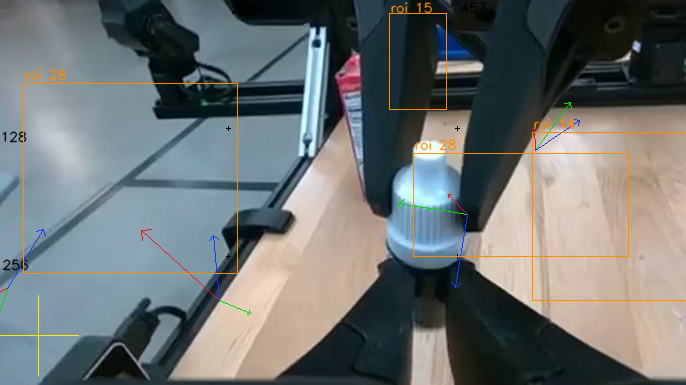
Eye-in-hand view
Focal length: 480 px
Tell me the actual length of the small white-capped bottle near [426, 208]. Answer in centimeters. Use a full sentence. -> The longest visible dimension of the small white-capped bottle near [426, 208] is 2.6 cm.
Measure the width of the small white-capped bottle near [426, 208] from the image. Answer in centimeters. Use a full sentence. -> A gripper closing on the small white-capped bottle near [426, 208] needs an opening of about 1.3 cm.
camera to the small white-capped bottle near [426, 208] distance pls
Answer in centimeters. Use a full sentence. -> Looking through the camera, the small white-capped bottle near [426, 208] is about 9.2 cm away.
